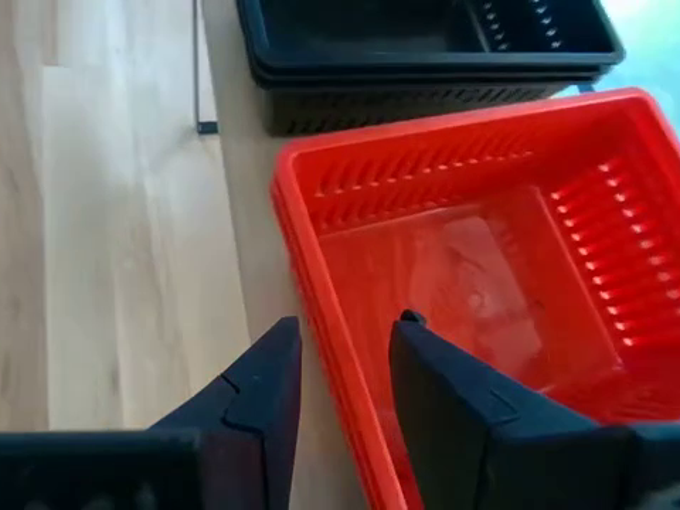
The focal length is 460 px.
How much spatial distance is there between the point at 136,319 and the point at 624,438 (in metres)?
0.312

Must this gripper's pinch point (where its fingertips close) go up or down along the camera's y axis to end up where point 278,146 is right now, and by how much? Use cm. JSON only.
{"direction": "up", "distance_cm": 6.9}

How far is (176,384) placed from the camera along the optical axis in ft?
0.983

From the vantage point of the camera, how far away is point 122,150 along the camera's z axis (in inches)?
13.42

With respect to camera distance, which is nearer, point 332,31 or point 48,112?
point 332,31

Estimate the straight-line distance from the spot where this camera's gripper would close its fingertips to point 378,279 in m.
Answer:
0.095

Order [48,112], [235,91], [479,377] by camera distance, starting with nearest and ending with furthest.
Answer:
[479,377] → [235,91] → [48,112]

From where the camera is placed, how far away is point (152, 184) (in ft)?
1.111

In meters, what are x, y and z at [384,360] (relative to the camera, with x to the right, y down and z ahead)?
(0.018, 0.044, 0.192)

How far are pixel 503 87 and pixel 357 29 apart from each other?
88 millimetres

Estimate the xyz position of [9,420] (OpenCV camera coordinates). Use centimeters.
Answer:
(-20.4, 10.2, 26.4)

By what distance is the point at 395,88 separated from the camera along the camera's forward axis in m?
0.174

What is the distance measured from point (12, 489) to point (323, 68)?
15.0 centimetres

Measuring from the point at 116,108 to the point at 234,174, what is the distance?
21.5cm

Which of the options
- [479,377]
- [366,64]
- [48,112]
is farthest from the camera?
[48,112]

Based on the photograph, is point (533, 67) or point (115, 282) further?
point (115, 282)

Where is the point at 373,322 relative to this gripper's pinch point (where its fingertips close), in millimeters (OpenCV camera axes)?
(12, 10, 87)

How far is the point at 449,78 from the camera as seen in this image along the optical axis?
0.581 ft

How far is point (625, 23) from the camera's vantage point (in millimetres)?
569

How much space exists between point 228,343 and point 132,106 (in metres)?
0.206

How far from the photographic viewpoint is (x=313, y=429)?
0.175 m

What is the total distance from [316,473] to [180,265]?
0.667ft

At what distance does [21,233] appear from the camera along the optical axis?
0.986ft

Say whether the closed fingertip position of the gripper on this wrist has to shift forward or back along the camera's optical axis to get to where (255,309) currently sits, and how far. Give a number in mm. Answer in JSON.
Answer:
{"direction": "forward", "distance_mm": 76}

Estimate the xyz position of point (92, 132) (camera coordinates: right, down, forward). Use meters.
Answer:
(-0.192, -0.095, 0.339)

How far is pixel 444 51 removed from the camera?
0.817 ft

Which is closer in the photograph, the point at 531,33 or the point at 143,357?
the point at 531,33
